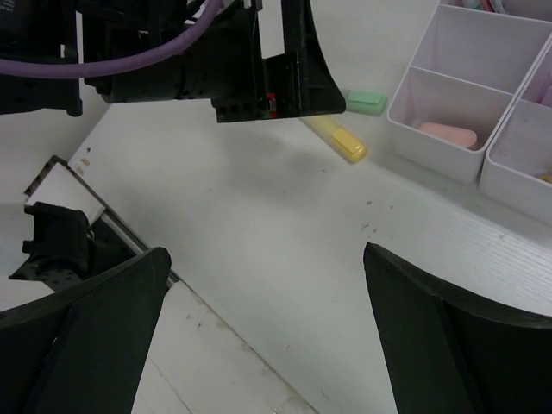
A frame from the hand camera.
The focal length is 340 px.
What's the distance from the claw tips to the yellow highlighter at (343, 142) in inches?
11.1
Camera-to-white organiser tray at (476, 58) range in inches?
12.6
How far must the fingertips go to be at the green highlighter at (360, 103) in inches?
12.6
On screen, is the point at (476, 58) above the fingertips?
yes
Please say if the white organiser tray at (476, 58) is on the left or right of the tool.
right
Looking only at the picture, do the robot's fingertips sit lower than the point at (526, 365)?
no
